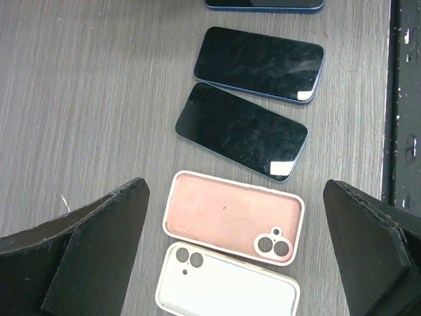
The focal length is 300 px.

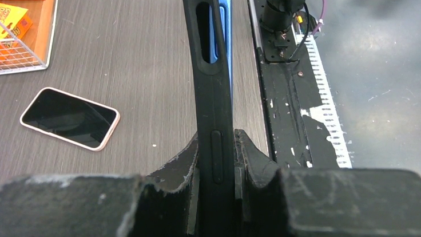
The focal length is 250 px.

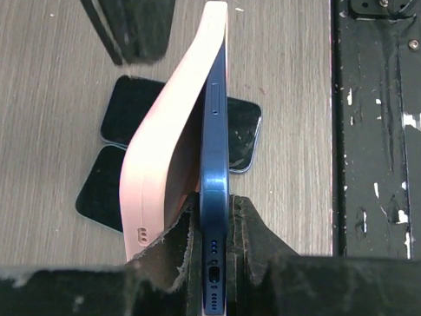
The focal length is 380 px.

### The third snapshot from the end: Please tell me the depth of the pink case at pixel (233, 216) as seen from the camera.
338 millimetres

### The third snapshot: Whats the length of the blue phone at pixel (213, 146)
88 millimetres

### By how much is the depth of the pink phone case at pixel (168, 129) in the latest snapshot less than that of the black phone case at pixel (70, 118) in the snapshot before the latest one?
311 millimetres

